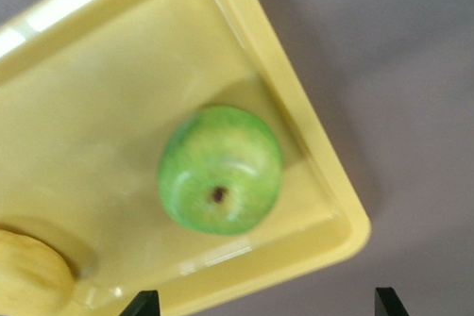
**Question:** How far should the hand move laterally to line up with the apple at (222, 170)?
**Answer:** 2.7 centimetres left

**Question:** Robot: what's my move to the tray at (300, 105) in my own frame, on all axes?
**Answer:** 1.7 centimetres right, 8.7 centimetres up and 7.2 centimetres forward

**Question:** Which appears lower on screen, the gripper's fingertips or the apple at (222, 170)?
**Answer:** the gripper's fingertips

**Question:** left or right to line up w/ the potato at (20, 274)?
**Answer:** left

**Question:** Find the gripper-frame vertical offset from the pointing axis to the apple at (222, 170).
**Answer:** 5.1 centimetres up

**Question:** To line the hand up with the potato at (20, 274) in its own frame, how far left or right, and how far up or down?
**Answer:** 19.9 centimetres left and 4.1 centimetres down

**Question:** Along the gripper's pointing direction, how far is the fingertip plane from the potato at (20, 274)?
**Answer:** 11.5 centimetres

